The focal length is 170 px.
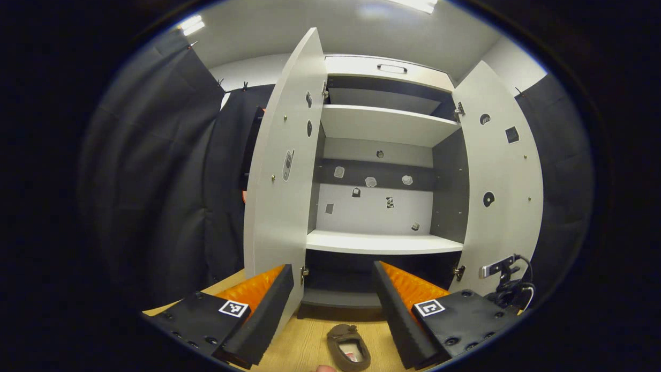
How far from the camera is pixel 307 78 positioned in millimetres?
301

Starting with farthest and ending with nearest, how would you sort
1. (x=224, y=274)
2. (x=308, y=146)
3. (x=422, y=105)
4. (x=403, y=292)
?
(x=224, y=274) > (x=422, y=105) > (x=308, y=146) > (x=403, y=292)

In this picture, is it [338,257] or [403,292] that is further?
[338,257]

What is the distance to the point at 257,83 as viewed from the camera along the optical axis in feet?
3.656

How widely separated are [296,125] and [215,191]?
931 mm

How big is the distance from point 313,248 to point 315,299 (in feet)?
0.619

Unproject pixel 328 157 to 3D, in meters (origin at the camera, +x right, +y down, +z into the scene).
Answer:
(-0.011, -0.146, 0.760)

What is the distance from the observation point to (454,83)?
440mm

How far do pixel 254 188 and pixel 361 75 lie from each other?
62.5cm

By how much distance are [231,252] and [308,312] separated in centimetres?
81.7

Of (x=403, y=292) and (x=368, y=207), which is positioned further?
(x=368, y=207)

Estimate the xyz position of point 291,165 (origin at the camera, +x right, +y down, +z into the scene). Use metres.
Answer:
(-0.067, -0.040, 0.287)

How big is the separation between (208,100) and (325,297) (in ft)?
4.696

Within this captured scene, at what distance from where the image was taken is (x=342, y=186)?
0.748 meters

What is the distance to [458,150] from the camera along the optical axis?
0.465 meters

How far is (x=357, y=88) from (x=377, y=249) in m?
0.689

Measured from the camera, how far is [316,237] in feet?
1.708

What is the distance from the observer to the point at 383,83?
54.8 centimetres

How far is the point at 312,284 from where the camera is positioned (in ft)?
1.605

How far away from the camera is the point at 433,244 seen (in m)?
0.441

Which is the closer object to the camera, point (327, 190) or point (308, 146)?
point (308, 146)

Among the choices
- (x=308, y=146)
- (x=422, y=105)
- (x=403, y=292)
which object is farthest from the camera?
(x=422, y=105)

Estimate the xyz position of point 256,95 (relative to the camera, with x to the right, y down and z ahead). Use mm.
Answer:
(-587, -813, 1083)
